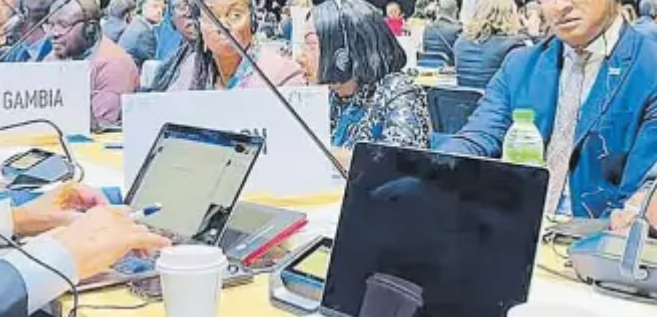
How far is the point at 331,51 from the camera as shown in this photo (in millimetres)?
2504

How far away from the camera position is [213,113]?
2005 millimetres

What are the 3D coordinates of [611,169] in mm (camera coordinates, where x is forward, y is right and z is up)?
(2323, 585, -23)

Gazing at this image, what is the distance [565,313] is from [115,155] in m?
1.75

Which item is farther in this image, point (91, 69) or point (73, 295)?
point (91, 69)

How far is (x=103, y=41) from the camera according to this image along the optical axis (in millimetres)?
3578

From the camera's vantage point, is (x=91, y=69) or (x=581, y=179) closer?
(x=581, y=179)

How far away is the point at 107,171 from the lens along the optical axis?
7.81 ft

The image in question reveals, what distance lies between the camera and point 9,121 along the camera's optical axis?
2.87m

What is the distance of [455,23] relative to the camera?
26.4 ft

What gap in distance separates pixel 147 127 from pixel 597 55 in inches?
40.6

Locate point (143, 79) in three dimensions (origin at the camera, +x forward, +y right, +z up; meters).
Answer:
(3.46, -0.56, 0.24)

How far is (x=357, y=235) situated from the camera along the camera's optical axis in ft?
4.23

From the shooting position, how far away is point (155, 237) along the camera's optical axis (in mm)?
1458

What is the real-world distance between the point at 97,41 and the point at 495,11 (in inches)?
136

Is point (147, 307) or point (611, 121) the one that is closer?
point (147, 307)

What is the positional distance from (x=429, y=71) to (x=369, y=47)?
13.2ft

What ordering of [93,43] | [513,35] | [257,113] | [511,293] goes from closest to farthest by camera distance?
[511,293] < [257,113] < [93,43] < [513,35]

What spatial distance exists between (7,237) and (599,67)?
1.32m

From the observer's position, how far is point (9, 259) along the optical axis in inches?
51.7

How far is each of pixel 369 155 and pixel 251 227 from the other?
0.38m

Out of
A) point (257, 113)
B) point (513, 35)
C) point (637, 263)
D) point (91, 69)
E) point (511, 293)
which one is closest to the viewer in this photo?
point (511, 293)

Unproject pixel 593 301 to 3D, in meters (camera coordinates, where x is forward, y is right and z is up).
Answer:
(1.37, 0.32, -0.17)
